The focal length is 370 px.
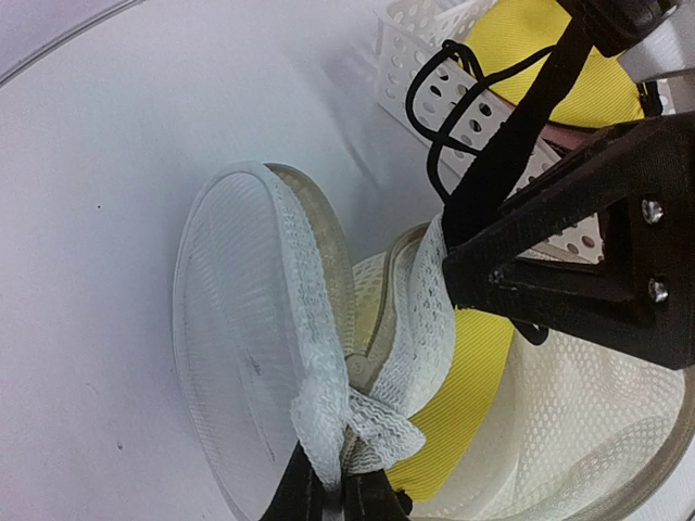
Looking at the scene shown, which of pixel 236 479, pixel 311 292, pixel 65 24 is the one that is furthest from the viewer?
pixel 65 24

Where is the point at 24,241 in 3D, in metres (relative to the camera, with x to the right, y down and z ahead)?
(-0.234, -0.010, 0.207)

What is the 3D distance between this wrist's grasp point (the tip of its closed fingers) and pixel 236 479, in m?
0.119

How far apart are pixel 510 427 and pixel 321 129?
0.224 meters

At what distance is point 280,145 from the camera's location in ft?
0.771

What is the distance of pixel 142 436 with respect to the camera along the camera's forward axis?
180mm

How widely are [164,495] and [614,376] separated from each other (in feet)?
0.952

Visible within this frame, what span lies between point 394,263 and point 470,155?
119mm

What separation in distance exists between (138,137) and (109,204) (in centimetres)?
5.4

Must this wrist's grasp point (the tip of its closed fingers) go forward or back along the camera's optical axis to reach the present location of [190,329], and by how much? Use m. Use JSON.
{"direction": "forward", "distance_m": 0.095}

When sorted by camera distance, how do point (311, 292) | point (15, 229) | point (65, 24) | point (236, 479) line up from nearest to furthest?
point (311, 292) → point (236, 479) → point (15, 229) → point (65, 24)

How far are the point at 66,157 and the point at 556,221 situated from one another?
309 mm

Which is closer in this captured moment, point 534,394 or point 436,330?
point 436,330

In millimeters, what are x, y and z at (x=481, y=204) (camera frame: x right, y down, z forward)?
(47, -17, 116)

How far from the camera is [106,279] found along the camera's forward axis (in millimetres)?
204

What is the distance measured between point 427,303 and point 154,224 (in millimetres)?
186

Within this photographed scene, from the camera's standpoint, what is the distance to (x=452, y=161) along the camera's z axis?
0.737ft

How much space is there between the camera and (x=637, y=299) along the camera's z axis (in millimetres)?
73

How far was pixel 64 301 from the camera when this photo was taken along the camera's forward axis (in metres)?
0.198

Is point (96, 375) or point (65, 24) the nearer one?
point (96, 375)

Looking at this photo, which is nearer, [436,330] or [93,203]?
[436,330]

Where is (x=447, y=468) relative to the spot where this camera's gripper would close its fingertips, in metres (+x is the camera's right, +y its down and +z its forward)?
(0.055, 0.052, 0.063)

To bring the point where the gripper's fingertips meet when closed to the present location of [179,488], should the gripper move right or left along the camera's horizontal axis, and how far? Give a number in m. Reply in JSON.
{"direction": "left", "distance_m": 0.092}

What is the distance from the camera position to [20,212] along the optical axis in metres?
0.213

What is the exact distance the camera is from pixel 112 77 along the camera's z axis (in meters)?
0.249

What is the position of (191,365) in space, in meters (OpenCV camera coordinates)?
(-0.080, 0.060, 0.186)

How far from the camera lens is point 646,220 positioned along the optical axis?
67mm
